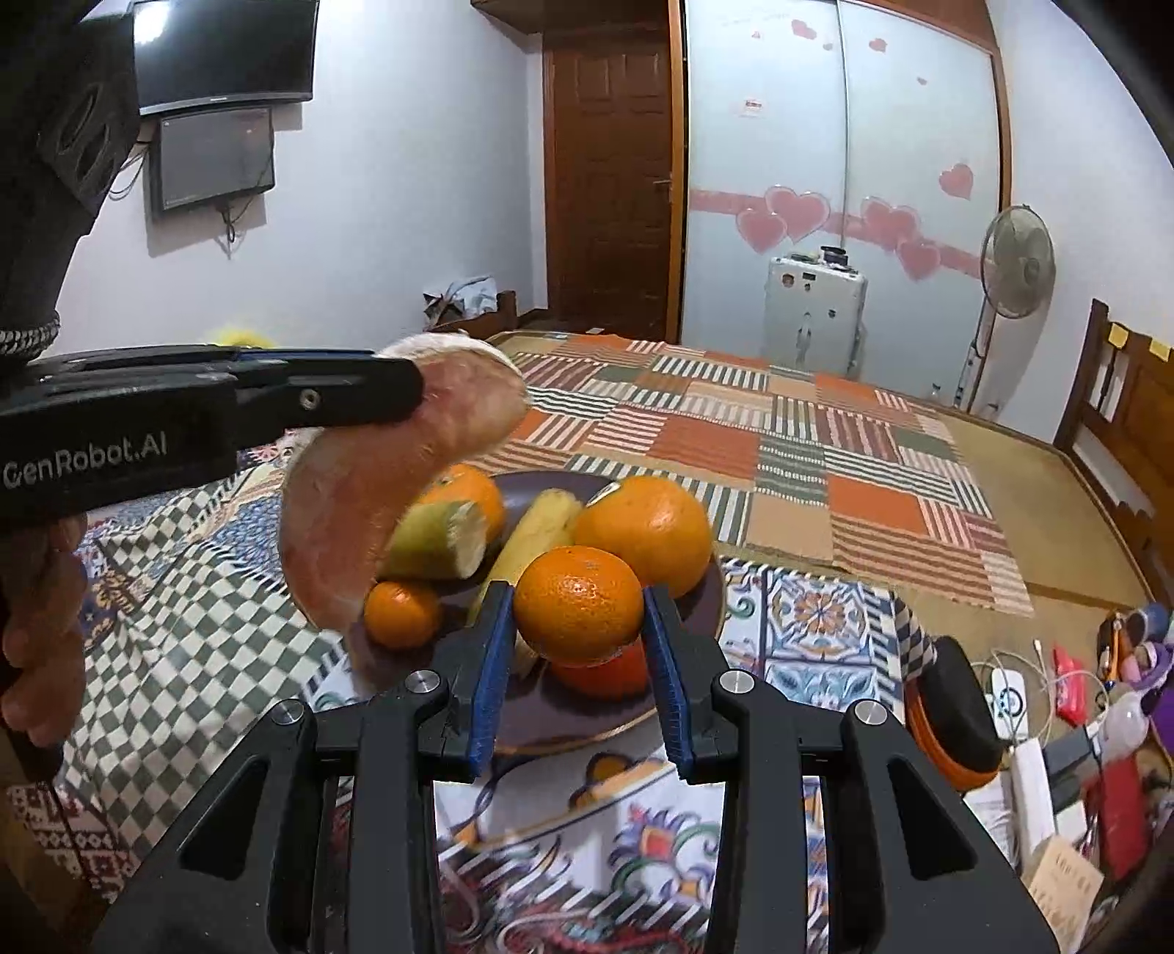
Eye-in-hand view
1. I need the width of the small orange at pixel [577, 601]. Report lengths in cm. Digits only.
3.2
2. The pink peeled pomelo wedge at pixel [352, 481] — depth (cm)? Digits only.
11.6
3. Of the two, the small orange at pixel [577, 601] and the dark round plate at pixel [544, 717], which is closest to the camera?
small orange
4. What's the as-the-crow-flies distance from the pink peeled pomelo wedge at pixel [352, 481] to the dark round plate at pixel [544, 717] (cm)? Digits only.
11.9
